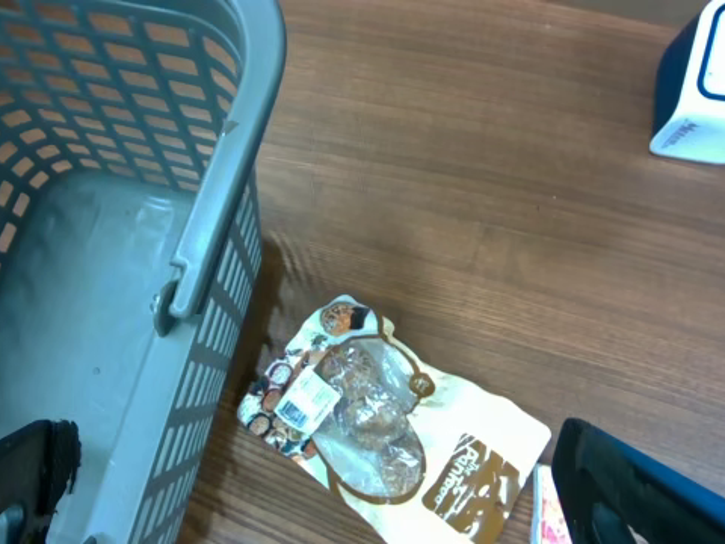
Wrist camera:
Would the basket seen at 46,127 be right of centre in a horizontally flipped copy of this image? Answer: yes
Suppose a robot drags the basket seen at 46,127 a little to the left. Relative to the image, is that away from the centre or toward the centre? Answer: away from the centre
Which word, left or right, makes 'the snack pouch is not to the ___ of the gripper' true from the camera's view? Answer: left
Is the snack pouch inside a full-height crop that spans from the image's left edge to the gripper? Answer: no
